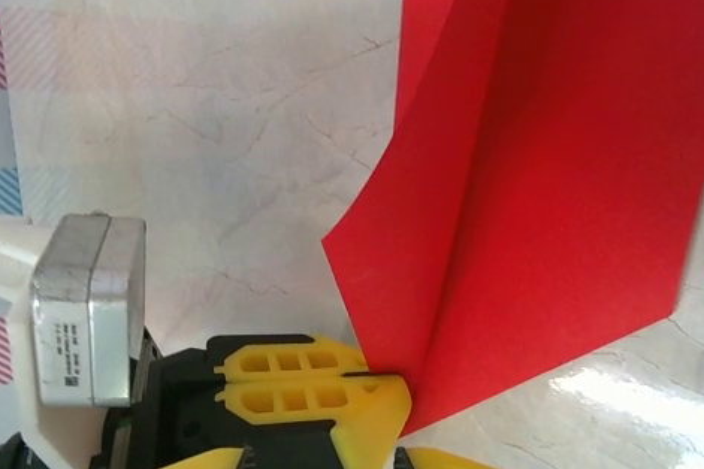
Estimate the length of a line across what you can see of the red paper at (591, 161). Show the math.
True span: about 9.2 cm
Edge pixels: (396, 112), (702, 189)
Span in the image = sqrt((702 - 396)^2 + (189 - 112)^2) = 316 px
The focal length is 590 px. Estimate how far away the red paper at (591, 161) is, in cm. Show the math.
Depth = focal length * true span / span in the image = 590 * 9.2 / 316 = 17.2 cm
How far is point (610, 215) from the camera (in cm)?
14.7
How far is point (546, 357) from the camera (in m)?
0.167
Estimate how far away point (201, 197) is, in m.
0.313
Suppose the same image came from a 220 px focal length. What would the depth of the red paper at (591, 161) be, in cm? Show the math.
Depth = focal length * true span / span in the image = 220 * 9.2 / 316 = 6.4 cm
